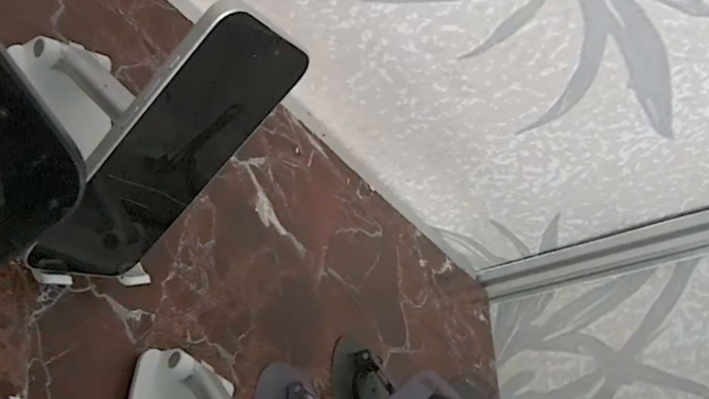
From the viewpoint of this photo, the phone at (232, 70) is 12.0 inches away.
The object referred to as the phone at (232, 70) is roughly 5.7 inches long.
